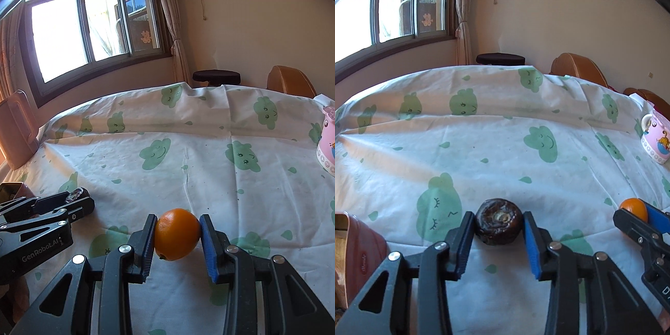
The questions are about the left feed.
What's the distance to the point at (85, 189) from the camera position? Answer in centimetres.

About 17 cm.

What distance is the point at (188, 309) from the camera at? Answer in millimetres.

About 81 mm.

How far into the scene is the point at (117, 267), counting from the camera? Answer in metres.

About 0.06 m.

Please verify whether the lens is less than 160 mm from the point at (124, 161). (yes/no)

No.

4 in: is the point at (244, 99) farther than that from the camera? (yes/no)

Yes.

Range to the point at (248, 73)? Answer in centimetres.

About 171 cm.

